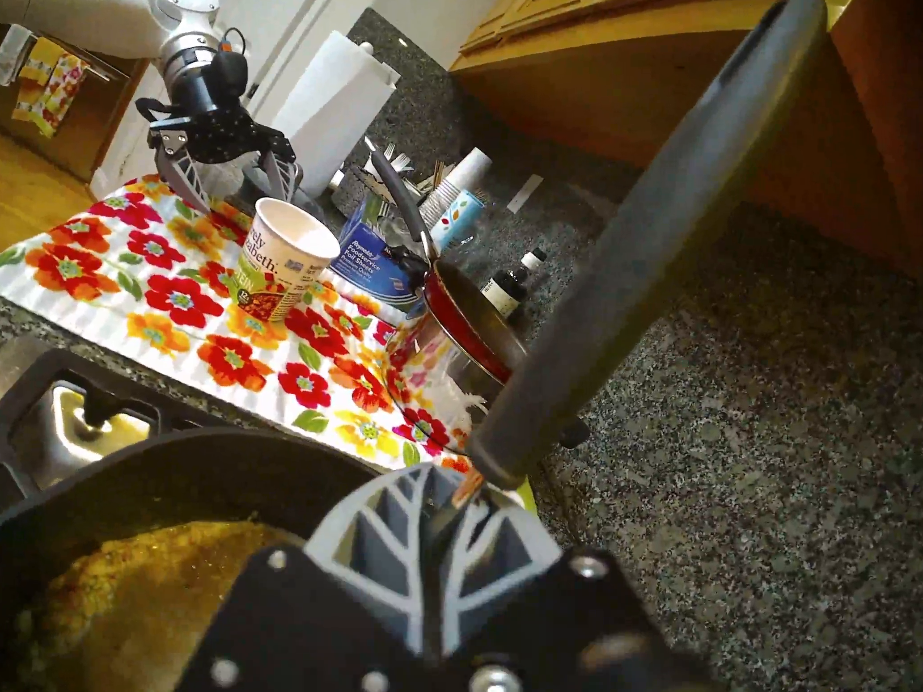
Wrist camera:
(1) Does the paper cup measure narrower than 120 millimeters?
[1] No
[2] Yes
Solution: [2] Yes
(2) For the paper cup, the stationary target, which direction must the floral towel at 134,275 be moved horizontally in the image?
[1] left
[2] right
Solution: [2] right
